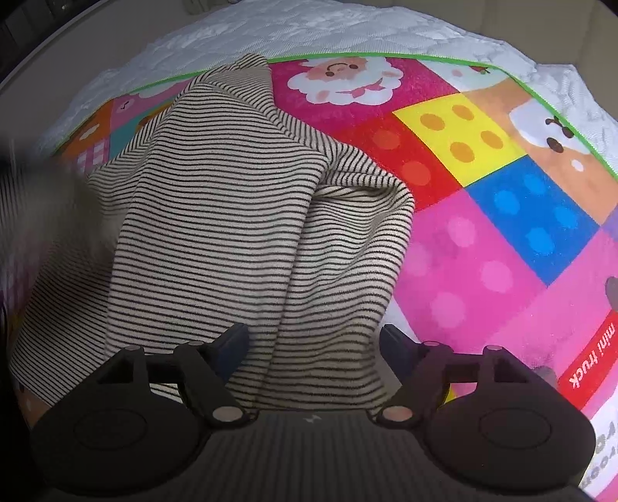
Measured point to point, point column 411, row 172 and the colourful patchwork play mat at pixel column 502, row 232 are 80 mm apart.
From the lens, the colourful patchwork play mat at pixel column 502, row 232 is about 169 mm away.
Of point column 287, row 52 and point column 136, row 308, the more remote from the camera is point column 287, row 52.
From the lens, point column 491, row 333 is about 139 mm away.
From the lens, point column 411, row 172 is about 199 mm away.
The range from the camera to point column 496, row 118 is 216 mm.
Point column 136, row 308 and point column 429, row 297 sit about 161 mm from each other.
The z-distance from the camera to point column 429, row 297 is 159 mm.
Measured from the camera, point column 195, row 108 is 176 mm away.
